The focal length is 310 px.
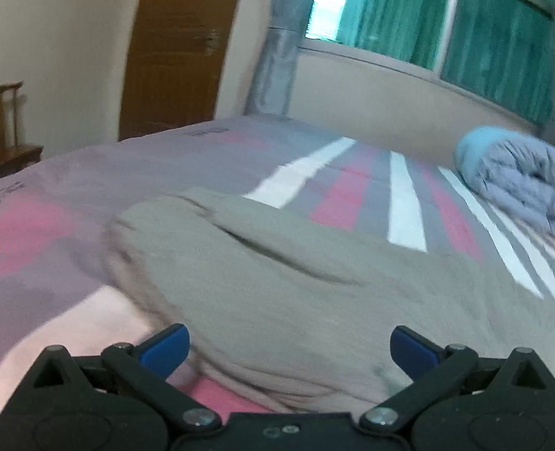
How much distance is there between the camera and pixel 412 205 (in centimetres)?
51.6

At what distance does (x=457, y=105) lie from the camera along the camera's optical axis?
1365mm

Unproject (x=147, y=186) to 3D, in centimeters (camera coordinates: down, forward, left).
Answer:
(-5.2, 37.2, 16.5)

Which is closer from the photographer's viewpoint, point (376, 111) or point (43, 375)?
point (43, 375)

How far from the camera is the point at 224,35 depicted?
4.967ft

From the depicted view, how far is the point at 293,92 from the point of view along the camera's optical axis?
1584 mm

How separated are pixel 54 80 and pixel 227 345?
1.99 m

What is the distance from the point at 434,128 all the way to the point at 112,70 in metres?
2.00

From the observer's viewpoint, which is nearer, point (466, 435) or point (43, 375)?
point (466, 435)

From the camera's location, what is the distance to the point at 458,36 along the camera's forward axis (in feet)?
4.13

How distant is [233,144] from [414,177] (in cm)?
47.2

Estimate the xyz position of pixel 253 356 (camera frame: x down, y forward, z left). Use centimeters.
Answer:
(7.3, 16.4, 1.4)

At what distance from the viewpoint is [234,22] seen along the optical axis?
148.2 cm

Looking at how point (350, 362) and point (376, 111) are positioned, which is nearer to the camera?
point (350, 362)

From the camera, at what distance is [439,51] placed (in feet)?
4.34

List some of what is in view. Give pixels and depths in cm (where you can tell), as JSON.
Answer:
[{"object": "green-curtained window", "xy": [444, 26]}, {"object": "brown door", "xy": [174, 51], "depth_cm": 161.0}]

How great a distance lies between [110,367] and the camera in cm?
7.5

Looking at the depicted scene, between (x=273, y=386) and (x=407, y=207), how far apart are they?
1.418ft
